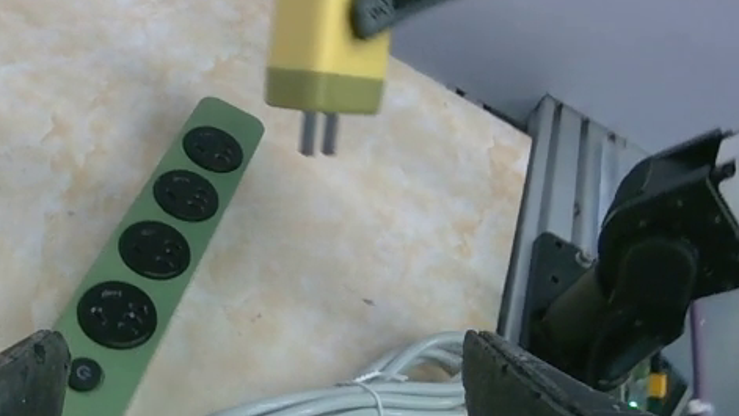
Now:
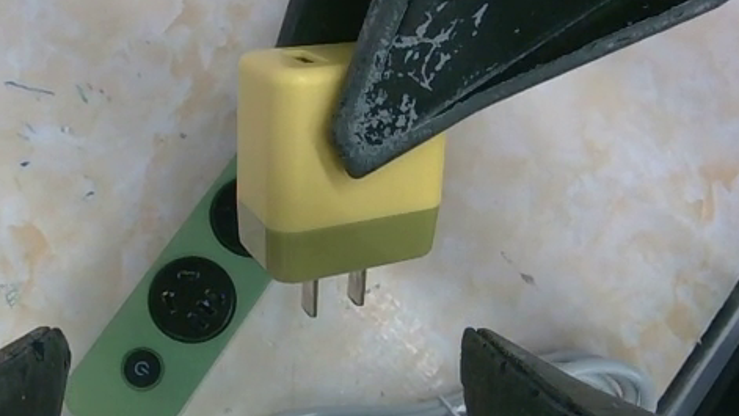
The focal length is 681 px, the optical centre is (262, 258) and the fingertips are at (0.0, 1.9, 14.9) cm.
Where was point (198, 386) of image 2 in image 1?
[139, 385]
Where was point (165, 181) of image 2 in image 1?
[61, 247]
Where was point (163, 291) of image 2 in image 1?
[91, 307]
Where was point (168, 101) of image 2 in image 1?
[52, 189]
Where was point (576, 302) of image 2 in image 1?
[407, 315]
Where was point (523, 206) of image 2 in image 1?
[348, 253]
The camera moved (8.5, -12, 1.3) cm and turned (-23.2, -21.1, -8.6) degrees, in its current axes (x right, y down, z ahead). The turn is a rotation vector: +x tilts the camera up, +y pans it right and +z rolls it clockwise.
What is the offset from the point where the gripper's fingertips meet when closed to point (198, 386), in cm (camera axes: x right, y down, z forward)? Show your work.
Match in image 1: (139, 385)
Lens distortion: small
Without the rotation = (139, 385) rotated by (23.2, 21.1, 8.6) degrees = (399, 102)
Disparity in y = 102 - 386 = -284 px
Pixels from centre = 102 - 258 = -156 px
Depth = (focal length × move down - pixels from centre × move ahead) / disparity = (681 × (-12) - (-156) × 1.3) / (-284) = (-8172 - (-202.8)) / (-284) = -7969.2 / (-284) = 28.1 cm
Right of the camera = (x - centre x) × depth / focal length = (198 - 262) × 28.1 / 681 = -2.6 cm
Down from the camera = (y - centre y) × depth / focal length = (386 - 258) × 28.1 / 681 = 5.3 cm
Offset = (right, down, depth) - fingertips = (-2.6, 5.3, 28.1) - (0.0, 1.9, 14.9) = (-2.6, 3.4, 13.2) cm
Between the fingers? no
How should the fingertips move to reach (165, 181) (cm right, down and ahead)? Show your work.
Match in image 1: (61, 247)
Lens distortion: small
Without the rotation = (61, 247) rotated by (23.2, 21.1, 8.6) degrees = (339, -56)
Disparity in y = -56 - 181 = -237 px
Pixels from centre = -56 - 258 = -314 px
Depth = (focal length × move down - pixels from centre × move ahead) / disparity = (681 × (-12) - (-314) × 1.3) / (-237) = (-8172 - (-408.2)) / (-237) = -7763.8 / (-237) = 32.8 cm
Right of the camera = (x - centre x) × depth / focal length = (165 - 262) × 32.8 / 681 = -4.7 cm
Down from the camera = (y - centre y) × depth / focal length = (181 - 258) × 32.8 / 681 = -3.7 cm
Offset = (right, down, depth) - fingertips = (-4.7, -3.7, 32.8) - (0.0, 1.9, 14.9) = (-4.7, -5.6, 17.9) cm
Between the fingers? no
